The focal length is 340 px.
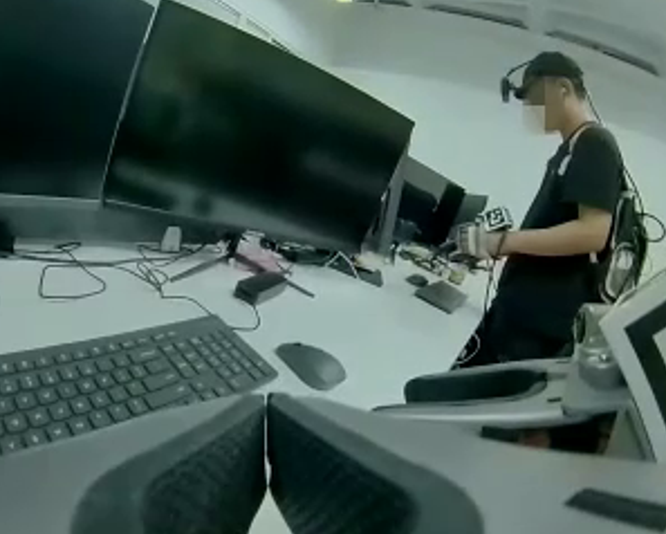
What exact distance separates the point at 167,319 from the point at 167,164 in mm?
268

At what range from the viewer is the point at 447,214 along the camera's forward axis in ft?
6.07

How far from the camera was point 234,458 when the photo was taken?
87 millimetres

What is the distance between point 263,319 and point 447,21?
4520 millimetres

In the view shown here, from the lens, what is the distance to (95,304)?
398 millimetres

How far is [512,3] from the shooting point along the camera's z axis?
2.73 meters

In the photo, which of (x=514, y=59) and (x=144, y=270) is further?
(x=514, y=59)

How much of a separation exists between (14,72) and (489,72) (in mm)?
4319

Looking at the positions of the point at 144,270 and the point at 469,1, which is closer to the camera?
the point at 144,270

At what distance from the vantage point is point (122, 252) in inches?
22.38

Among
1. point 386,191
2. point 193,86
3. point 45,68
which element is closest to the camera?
point 45,68

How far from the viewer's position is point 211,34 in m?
0.45

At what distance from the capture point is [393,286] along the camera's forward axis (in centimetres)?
118.7

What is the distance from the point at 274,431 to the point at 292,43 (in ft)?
14.53

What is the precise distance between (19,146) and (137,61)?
0.22 metres

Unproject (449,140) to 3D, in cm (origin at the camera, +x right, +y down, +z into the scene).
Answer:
(133.4, -137.7, 364.1)

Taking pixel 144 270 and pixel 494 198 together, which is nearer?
pixel 144 270

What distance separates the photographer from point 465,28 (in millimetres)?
3477

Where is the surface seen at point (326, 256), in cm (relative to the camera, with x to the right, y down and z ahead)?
(-2.0, -3.2, 109.7)

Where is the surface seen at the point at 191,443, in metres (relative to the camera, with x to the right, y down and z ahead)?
(-0.032, 0.043, 0.073)

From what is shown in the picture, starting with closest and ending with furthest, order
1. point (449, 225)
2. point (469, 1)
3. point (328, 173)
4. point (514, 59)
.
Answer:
point (328, 173)
point (449, 225)
point (469, 1)
point (514, 59)

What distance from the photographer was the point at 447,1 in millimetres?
3338

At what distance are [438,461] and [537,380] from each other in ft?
0.51
